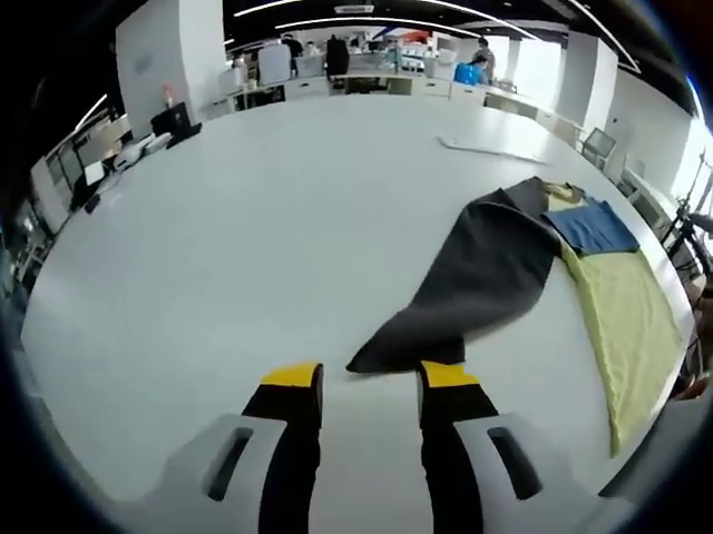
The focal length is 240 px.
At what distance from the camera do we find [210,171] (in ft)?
1.17

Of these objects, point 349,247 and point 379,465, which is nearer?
point 379,465

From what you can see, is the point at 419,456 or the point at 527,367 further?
the point at 527,367

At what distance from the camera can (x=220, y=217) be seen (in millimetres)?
262

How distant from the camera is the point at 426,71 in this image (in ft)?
5.98

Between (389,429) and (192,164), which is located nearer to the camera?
(389,429)

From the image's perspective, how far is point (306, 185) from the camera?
301 millimetres

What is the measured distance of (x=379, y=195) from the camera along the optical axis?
283 millimetres

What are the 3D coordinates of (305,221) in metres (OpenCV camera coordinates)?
(-0.067, -0.046, 0.250)

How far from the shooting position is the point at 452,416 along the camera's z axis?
0.06 m

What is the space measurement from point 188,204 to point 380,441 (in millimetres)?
399

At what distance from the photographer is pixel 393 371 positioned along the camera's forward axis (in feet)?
0.50

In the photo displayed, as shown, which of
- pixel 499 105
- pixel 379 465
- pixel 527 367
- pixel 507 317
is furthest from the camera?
pixel 499 105

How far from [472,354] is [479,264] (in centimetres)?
9.0

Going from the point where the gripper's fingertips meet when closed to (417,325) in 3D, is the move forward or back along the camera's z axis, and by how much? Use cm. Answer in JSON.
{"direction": "forward", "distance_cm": 4.1}

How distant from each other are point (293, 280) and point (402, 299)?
95 mm

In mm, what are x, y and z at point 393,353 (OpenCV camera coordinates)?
(19, 62, 154)

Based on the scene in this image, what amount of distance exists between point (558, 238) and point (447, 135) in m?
0.35

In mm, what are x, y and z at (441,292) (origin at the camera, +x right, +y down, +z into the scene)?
(62, 24, 189)

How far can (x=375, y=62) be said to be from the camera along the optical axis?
93.28 inches

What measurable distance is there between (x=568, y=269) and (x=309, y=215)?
31.7 cm

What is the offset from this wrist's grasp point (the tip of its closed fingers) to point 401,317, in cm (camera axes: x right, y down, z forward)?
(2.8, -1.1, 4.5)

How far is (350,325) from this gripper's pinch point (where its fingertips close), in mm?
50

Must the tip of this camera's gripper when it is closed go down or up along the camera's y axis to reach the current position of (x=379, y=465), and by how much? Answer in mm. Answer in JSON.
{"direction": "down", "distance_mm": 76}

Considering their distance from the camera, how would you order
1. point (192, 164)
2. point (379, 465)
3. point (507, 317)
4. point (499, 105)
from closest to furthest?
point (379, 465) → point (507, 317) → point (192, 164) → point (499, 105)

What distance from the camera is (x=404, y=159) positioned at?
1.159 feet

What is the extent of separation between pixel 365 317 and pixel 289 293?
6.8 centimetres
